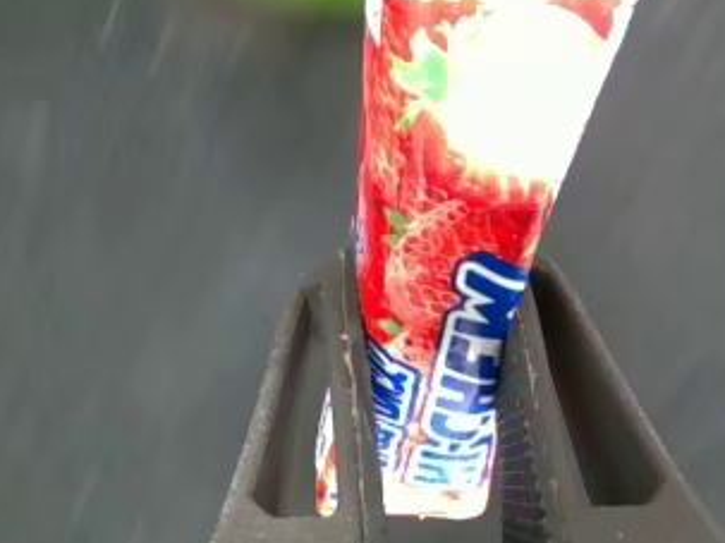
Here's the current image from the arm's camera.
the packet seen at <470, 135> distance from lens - 3.3 inches
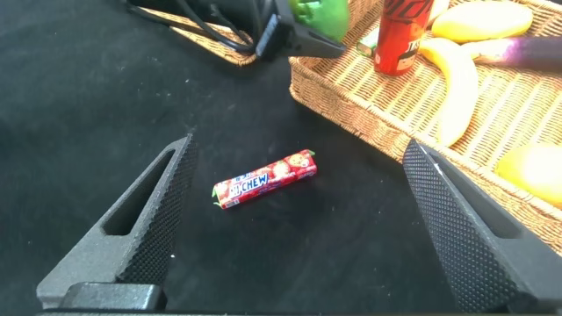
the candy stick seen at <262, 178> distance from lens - 13.7 inches
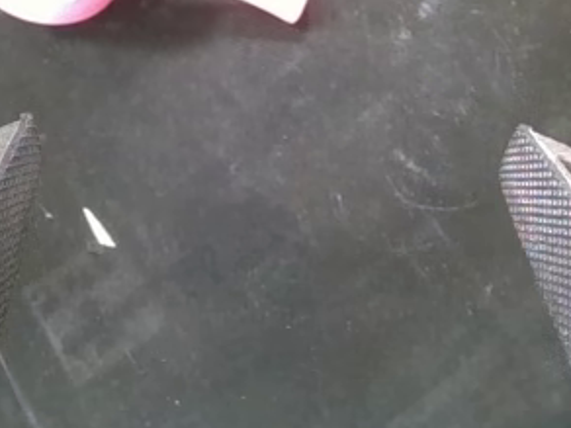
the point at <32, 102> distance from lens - 11.4 inches
